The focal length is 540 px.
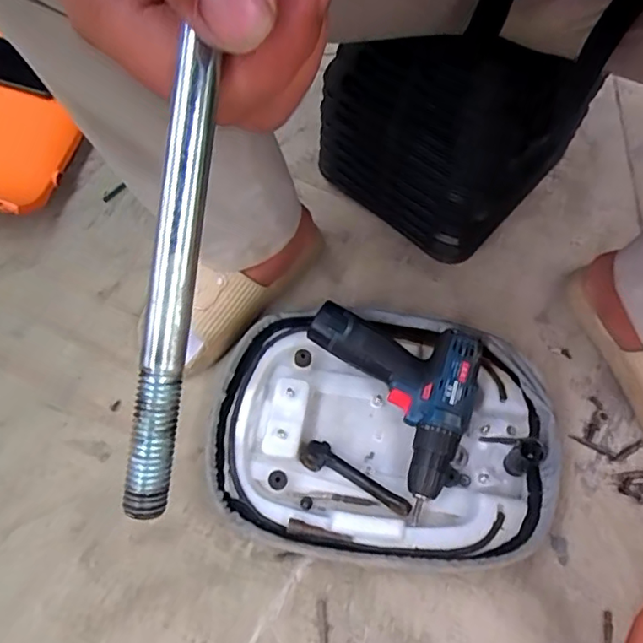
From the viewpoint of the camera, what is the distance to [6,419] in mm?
615

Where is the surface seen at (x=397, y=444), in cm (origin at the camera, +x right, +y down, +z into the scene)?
(8.5, 13.6, 60.1)

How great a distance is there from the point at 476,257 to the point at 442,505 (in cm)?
33.7

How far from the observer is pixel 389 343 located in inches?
23.23

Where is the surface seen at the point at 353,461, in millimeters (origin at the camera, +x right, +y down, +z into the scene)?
(35, 153, 595)

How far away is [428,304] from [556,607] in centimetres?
36.2

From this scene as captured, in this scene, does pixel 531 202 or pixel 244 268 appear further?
pixel 531 202

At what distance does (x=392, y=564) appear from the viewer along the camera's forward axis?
1.686 ft

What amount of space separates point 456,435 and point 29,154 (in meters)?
0.79

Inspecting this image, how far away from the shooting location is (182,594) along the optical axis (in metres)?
0.55

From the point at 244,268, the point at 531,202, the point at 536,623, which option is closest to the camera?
the point at 536,623

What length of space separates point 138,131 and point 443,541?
1.539ft

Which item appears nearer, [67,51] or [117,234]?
[67,51]

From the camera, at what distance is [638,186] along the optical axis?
79.7cm

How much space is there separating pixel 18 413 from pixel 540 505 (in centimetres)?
57.6

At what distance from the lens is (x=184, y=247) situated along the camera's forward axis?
14.2 cm

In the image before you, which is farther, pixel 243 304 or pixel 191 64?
pixel 243 304

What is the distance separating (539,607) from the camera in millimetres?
531

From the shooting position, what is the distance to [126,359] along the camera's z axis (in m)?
0.67

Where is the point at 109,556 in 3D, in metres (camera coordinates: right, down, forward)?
(-0.219, 0.243, 0.561)

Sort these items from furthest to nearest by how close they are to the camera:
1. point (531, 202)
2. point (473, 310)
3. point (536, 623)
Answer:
point (531, 202) → point (473, 310) → point (536, 623)

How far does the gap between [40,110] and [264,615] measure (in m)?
0.83

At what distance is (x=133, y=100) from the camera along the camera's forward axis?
0.41 m
